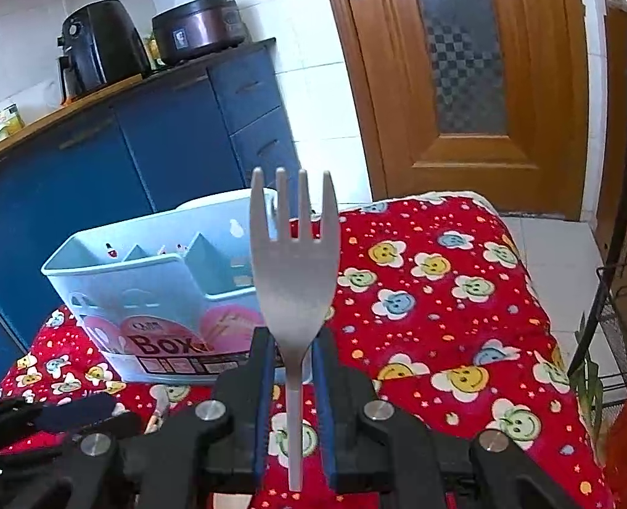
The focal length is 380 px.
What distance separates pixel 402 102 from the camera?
126.6 centimetres

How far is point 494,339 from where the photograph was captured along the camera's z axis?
0.27 m

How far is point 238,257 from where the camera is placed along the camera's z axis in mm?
285

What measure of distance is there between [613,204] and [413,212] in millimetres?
939

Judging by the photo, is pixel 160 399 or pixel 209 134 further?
pixel 209 134

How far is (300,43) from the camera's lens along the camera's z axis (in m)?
1.26

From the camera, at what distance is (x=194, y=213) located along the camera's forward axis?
0.27m

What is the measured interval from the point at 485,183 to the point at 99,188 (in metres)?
1.27

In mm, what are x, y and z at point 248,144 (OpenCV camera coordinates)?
(-219, -376, 1243)

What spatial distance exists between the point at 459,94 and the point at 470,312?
1126 mm

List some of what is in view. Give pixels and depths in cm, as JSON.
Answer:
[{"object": "grey fork", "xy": [294, 265], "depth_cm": 10.8}, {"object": "dark cooker", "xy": [200, 28], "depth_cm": 104.6}, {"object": "black air fryer", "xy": [102, 47], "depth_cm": 82.1}, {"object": "brown wooden door", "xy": [450, 19], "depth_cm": 101.8}]

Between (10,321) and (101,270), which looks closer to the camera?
(101,270)

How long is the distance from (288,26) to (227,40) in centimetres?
27.0

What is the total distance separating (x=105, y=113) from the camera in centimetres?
71.8

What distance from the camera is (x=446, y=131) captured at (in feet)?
4.17

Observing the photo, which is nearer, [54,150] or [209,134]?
[54,150]

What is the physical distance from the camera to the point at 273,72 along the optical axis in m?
1.34

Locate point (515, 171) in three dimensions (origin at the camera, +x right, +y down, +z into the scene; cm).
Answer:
(75.1, -30.1, 123.2)
